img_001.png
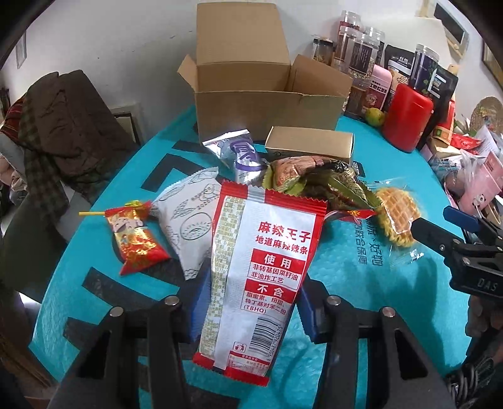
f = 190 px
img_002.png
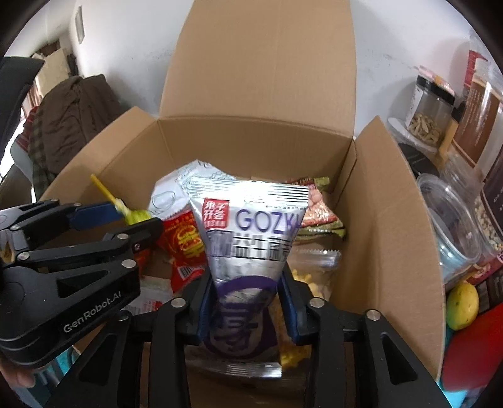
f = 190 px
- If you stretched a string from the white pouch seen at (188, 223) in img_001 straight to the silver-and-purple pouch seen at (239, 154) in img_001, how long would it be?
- 9.0 centimeters
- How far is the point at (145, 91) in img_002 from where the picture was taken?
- 57.3 centimeters
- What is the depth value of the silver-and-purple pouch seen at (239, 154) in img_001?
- 19.4 centimeters
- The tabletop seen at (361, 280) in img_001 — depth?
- 16.0 centimeters
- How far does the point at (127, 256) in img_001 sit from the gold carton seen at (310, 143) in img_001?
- 20.9 centimeters
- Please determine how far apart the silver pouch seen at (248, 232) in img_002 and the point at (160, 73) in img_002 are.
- 65.8 centimeters
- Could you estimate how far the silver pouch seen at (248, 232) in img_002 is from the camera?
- 8.4 centimeters
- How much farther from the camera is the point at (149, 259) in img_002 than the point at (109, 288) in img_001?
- 4.2 centimeters
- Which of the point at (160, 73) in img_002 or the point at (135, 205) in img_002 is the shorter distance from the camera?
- the point at (135, 205) in img_002
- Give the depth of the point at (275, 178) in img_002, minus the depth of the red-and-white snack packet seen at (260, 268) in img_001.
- 13.9 centimeters
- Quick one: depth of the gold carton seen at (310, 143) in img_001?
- 19.1 centimeters
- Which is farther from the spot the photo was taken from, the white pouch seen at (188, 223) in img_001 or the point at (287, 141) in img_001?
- the point at (287, 141) in img_001
